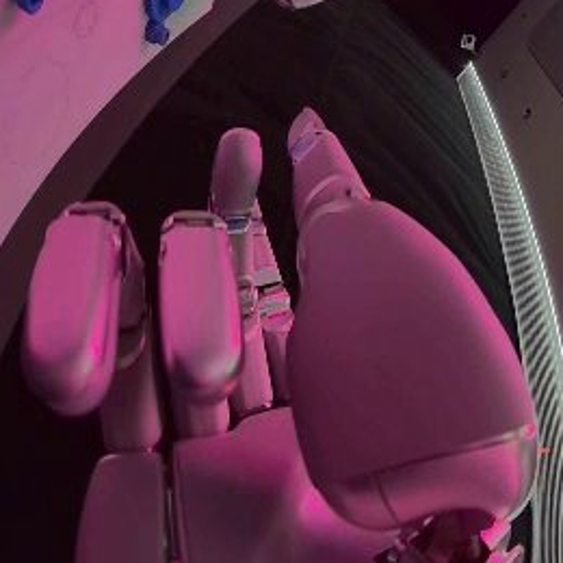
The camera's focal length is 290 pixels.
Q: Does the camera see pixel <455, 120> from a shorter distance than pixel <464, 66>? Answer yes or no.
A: yes
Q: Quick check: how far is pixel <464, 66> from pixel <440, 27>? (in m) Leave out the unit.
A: 0.46
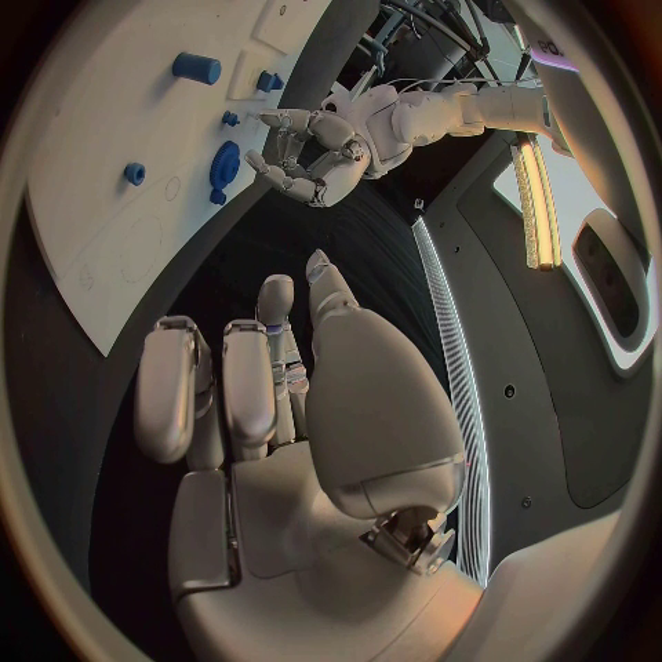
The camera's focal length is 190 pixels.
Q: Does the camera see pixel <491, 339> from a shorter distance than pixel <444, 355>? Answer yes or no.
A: yes
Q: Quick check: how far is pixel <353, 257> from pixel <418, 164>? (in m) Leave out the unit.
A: 2.28
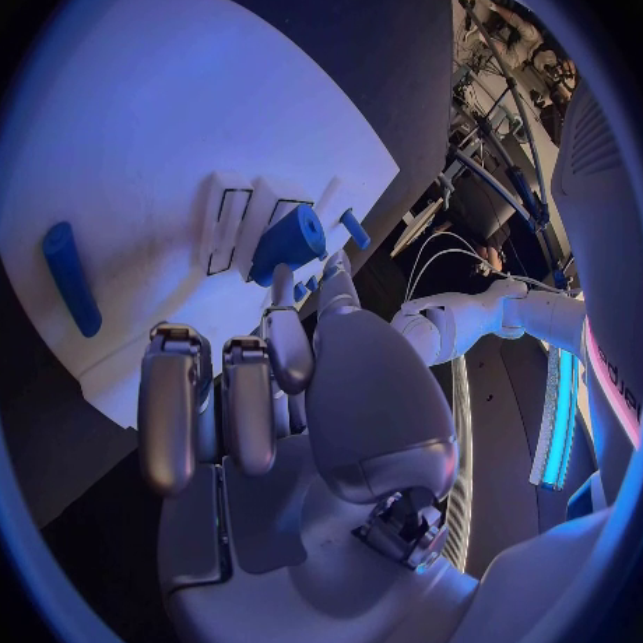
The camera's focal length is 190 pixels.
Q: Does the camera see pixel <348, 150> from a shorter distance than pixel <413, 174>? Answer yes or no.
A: yes
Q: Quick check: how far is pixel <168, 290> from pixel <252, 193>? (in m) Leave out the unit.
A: 0.08
